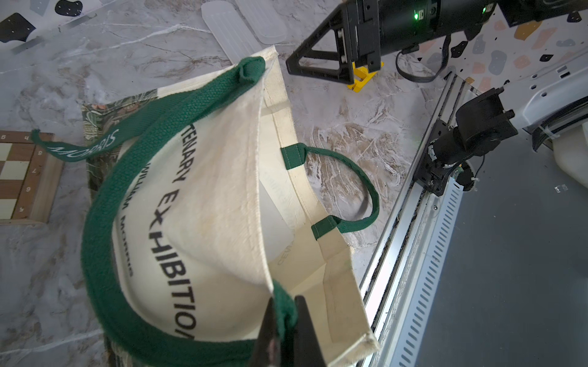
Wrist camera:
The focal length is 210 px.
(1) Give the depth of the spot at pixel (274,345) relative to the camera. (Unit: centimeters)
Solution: 6.9 centimeters
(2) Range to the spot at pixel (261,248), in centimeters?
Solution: 9.4 centimeters
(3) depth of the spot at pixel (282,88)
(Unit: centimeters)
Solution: 27.0 centimeters
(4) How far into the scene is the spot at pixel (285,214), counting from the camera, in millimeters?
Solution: 342 millimeters
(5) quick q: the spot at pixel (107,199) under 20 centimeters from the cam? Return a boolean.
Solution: True
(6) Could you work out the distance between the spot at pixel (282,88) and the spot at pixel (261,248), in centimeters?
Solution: 23.1 centimeters
